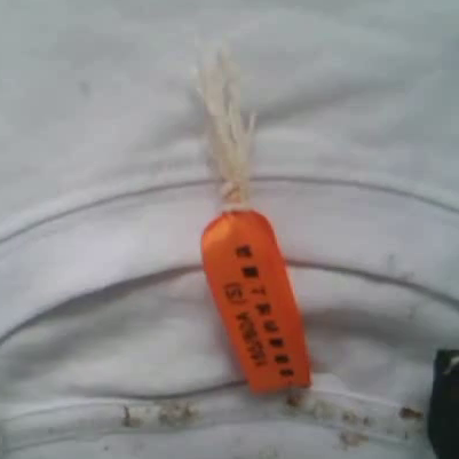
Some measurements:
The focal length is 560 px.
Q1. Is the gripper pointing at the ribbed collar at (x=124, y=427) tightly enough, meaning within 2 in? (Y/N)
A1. Y

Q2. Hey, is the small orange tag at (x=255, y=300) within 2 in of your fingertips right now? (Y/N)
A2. Y

